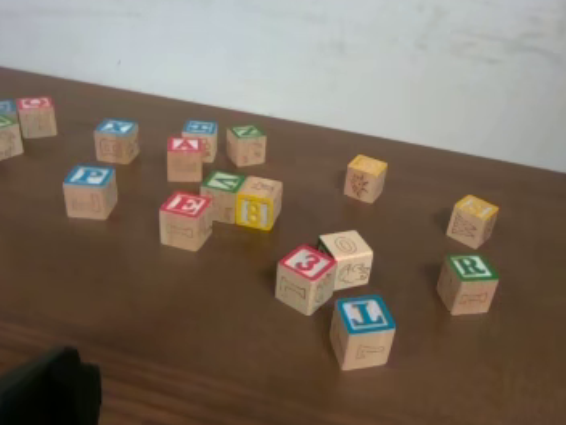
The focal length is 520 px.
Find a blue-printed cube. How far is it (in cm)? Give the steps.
Location: (92, 185)
Opposite edges: (90, 166), (90, 218)
Apparent size = 218 − 166 = 52 px
True size ≈ 4.1 cm
Depth = focal length × true size ÷ apparent size = 520 × 4.1 ÷ 52 = 41.0 cm
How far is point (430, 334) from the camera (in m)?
0.354
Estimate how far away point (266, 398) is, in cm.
29.0
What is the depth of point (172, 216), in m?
0.383
